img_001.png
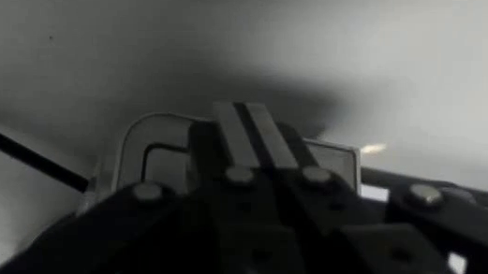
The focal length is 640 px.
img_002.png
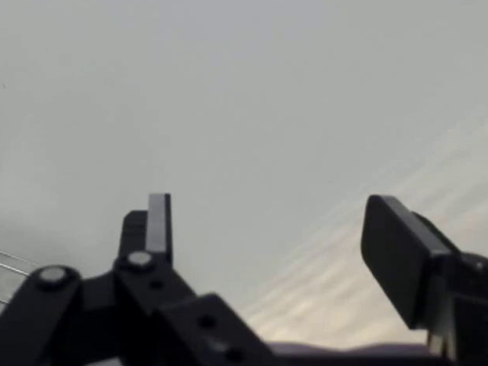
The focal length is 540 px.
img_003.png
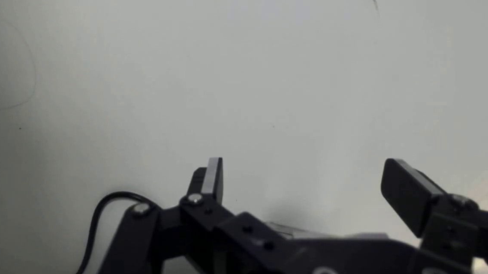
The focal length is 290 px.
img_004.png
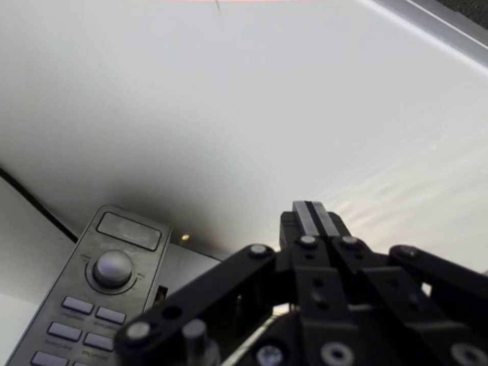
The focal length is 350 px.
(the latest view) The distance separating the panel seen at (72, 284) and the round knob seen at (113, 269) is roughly 34mm.
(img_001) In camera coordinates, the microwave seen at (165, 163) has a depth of 199mm.
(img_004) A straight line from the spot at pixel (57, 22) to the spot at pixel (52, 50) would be 24mm long.
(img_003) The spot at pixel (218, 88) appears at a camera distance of 266mm.
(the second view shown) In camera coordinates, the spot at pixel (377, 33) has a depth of 291mm.
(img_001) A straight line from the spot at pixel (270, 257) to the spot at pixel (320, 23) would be 100mm long.
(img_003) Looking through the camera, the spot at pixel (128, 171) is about 312mm away.
